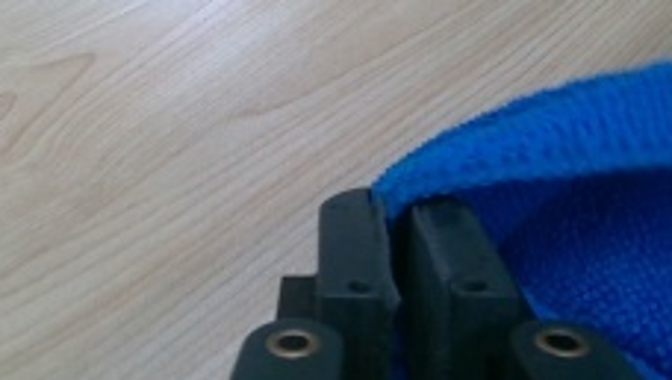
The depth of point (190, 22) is 7.8 inches.
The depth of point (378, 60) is 7.5 inches.
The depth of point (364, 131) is 6.9 inches.
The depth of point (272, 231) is 6.1 inches.
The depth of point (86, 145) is 6.7 inches.
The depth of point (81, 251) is 6.0 inches.
